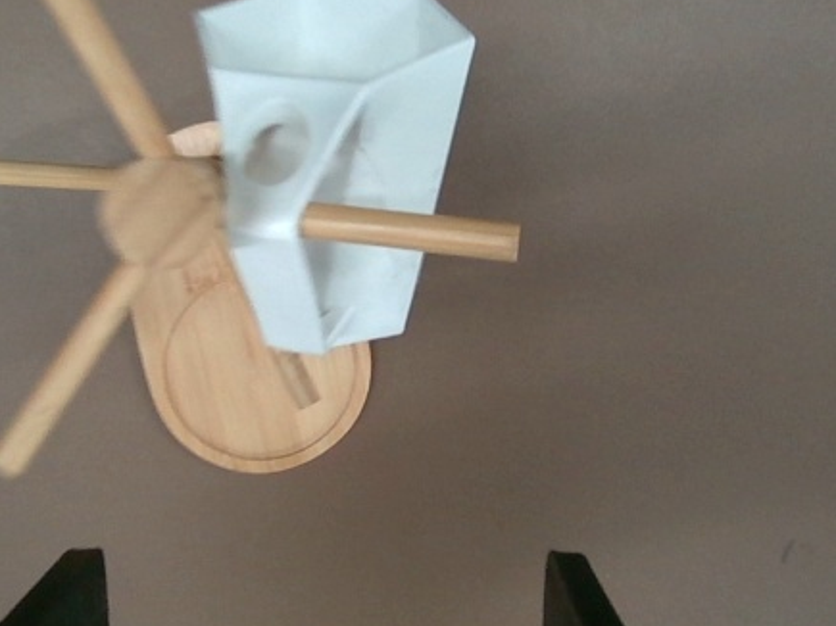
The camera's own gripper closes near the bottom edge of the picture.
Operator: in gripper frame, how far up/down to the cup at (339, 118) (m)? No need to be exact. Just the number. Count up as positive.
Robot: 0.11
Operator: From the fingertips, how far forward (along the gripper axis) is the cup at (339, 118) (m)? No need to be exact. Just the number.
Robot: 0.04
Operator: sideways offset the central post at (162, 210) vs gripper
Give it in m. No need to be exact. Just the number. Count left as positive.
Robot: 0.04
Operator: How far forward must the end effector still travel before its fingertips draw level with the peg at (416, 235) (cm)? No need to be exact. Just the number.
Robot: 4
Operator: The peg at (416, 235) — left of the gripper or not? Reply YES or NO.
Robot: NO
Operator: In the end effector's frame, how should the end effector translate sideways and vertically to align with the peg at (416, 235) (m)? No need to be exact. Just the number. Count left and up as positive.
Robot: -0.02, 0.08
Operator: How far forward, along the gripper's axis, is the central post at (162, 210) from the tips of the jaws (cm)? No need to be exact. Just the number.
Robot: 1
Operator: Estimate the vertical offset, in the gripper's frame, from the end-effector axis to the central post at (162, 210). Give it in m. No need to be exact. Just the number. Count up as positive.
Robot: 0.09
